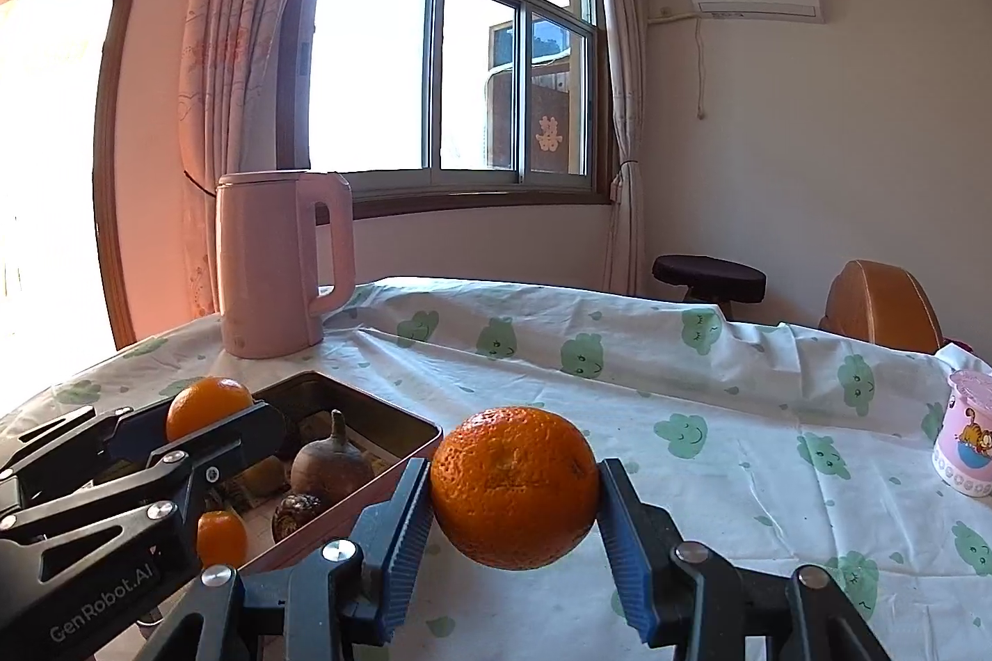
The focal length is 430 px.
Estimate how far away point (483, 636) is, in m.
0.161
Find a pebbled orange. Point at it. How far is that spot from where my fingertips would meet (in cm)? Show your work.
Where the fingertips would meet: pixel (514, 476), depth ≈ 12.9 cm
Pebbled orange: pixel (515, 485), depth ≈ 9.7 cm
Ahead = object depth − fingertip depth = 9.7 − 12.9 = -3.2 cm
Right of the fingertips ≈ 0.0 cm
Down from the fingertips ≈ -0.7 cm
Total distance = √(ahead² + right² + down²) = √((-3.2)² + 0.0² + (-0.7)²) = 3.3 cm
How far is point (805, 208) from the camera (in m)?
1.794
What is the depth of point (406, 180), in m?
1.377
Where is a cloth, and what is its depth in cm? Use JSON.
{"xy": [750, 450], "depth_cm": 28.6}
